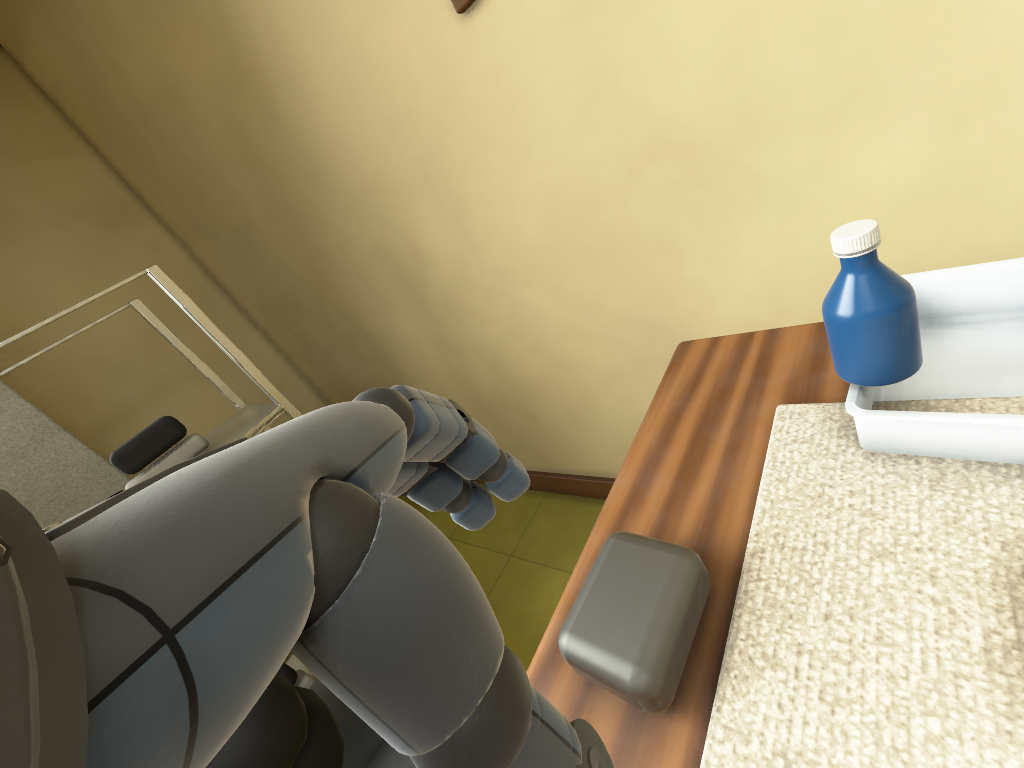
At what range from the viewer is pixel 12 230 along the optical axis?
5.062 ft

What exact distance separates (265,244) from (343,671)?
179.6 cm

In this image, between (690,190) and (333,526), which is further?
(690,190)

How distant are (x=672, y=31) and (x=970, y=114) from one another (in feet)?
1.23

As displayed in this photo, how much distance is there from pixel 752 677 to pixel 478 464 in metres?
0.27

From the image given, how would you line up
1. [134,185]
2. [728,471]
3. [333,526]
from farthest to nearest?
[134,185]
[728,471]
[333,526]

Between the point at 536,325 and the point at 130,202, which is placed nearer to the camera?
the point at 536,325

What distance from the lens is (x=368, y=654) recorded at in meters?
0.06

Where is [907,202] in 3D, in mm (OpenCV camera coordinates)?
(547, -251, 601)

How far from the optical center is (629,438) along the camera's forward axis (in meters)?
1.24

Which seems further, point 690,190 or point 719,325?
point 719,325

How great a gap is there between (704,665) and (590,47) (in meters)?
0.80

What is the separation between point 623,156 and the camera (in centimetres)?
74.8

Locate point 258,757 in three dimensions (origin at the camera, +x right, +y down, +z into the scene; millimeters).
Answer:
(-400, 589, 686)

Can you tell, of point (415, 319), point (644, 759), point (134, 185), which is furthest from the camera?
point (134, 185)

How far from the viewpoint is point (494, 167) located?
887mm

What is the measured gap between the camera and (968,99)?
0.51 metres

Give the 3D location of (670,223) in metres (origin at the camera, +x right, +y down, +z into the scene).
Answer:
(0.285, -0.289, 0.783)

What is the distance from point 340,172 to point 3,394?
1.34m

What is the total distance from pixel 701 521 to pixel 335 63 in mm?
1096

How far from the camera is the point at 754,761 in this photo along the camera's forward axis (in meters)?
0.26

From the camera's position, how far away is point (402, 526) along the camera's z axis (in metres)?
0.07

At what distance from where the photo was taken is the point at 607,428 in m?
1.26
